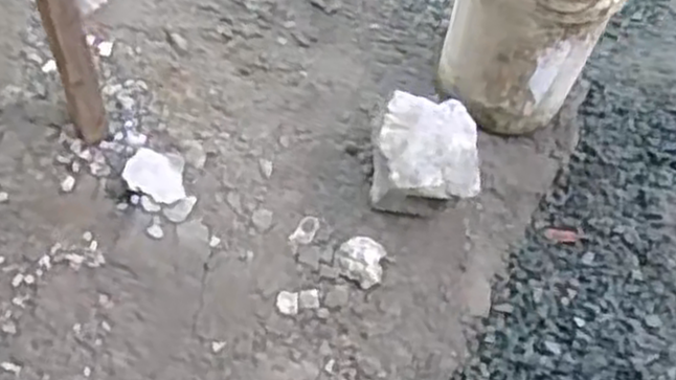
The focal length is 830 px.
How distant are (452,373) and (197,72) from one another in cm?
69.7

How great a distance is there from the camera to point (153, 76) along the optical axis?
145.7 centimetres

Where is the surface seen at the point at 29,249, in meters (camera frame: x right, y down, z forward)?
(-0.482, 0.093, 1.319)

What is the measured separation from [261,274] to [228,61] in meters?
0.424

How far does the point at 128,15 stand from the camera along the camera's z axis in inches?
61.01

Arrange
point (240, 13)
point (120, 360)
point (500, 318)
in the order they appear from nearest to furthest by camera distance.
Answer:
point (120, 360) → point (500, 318) → point (240, 13)

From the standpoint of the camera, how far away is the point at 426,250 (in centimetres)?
146.3

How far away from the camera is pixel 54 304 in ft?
4.281

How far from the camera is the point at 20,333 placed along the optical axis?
50.71 inches

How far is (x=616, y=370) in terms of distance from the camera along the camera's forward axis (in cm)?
137.4

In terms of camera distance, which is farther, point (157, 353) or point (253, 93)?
point (253, 93)

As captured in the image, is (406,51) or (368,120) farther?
(406,51)

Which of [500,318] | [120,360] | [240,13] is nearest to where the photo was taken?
[120,360]

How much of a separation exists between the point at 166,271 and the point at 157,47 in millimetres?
430

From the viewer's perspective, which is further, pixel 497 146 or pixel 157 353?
pixel 497 146

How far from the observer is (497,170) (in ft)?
5.236

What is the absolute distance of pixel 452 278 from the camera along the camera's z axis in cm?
147.0

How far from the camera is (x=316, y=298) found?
4.541 feet

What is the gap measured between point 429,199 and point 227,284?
0.363m

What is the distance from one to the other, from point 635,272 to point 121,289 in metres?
0.888

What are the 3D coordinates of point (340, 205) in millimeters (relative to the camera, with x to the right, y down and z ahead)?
(5, 27, 1448)

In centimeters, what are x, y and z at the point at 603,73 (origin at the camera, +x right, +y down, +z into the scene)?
(58.2, -25.5, 178.2)

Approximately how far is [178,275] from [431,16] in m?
0.791
